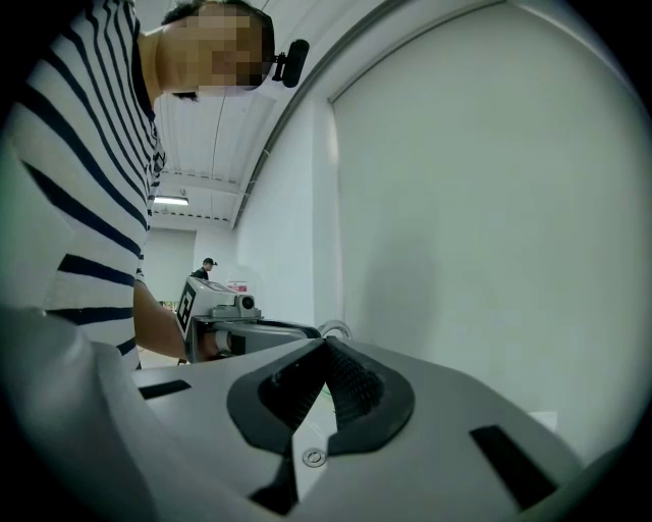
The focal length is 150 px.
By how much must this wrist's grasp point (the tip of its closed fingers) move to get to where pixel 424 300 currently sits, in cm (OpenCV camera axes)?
(30.5, 6.8, 31.2)

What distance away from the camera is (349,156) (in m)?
0.71

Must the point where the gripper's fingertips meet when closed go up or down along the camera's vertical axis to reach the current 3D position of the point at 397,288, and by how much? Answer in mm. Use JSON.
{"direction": "down", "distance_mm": 39}

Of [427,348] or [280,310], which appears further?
[280,310]

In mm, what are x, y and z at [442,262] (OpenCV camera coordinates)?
(333, 5, 383)

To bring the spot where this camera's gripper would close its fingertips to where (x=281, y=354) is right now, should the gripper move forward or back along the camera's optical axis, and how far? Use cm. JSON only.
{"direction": "back", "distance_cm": 2.4}

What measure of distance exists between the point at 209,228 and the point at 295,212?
3527mm

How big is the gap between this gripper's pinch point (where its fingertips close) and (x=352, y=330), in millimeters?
601

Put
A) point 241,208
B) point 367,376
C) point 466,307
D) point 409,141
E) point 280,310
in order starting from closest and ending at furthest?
point 367,376
point 466,307
point 409,141
point 280,310
point 241,208

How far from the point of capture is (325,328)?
0.32 m

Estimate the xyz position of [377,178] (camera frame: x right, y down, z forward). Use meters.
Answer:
(0.209, -0.340, 0.576)

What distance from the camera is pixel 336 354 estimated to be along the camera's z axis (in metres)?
0.09

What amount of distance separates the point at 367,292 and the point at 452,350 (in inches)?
14.07

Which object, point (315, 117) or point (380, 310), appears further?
point (315, 117)

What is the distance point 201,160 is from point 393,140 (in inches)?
98.15

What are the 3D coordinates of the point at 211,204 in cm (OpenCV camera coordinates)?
(-237.6, -116.4, 262.3)

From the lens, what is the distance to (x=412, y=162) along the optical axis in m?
0.45

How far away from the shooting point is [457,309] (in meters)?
0.34

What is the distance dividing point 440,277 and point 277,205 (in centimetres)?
107.6

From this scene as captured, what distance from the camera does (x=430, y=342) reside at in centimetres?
38.5

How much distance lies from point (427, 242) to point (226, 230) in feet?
13.25

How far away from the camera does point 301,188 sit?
77.6 centimetres

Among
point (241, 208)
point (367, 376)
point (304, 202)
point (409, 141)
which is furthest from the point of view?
point (241, 208)

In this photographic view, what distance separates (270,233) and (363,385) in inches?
47.46

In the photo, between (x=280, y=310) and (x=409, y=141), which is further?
(x=280, y=310)

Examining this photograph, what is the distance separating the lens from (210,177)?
77.15 inches

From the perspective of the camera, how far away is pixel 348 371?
0.255 ft
